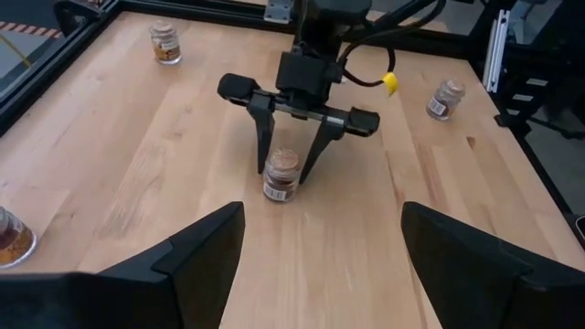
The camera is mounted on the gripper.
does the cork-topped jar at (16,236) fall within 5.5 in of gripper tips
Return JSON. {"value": false}
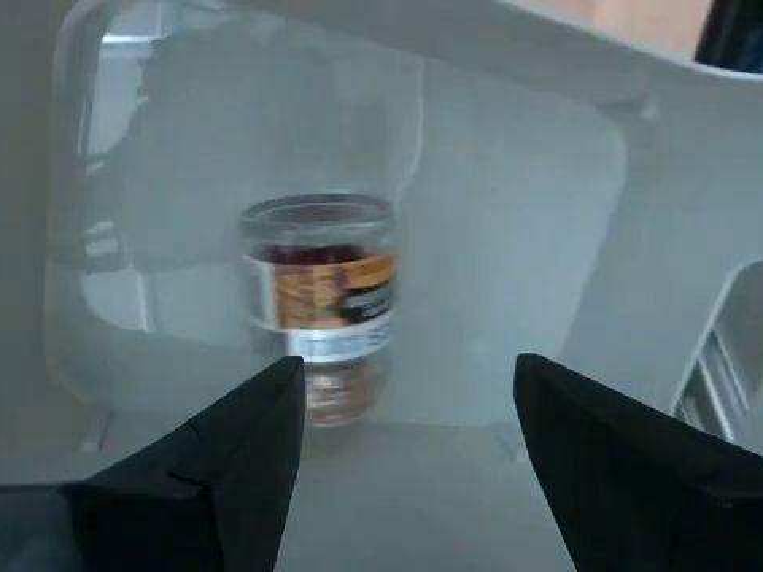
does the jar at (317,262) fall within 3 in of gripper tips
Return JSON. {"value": true}
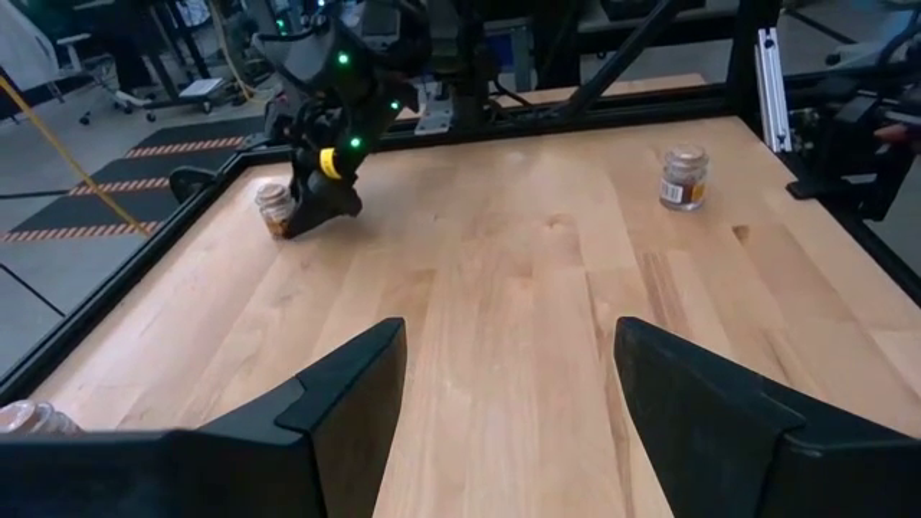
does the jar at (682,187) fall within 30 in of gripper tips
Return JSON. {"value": true}
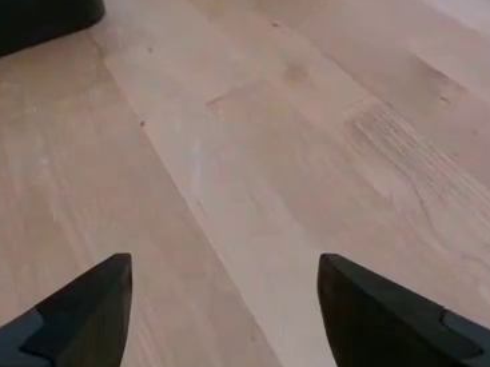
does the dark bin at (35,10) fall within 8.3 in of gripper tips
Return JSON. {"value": false}
